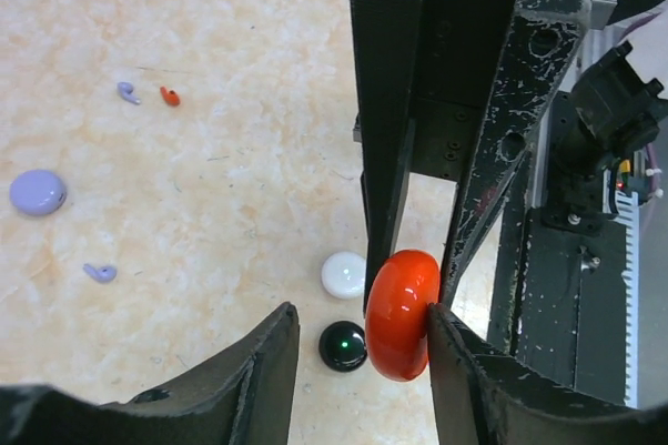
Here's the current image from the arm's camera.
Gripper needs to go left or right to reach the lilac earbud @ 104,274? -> left
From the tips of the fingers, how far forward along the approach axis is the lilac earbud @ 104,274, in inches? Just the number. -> 7.0
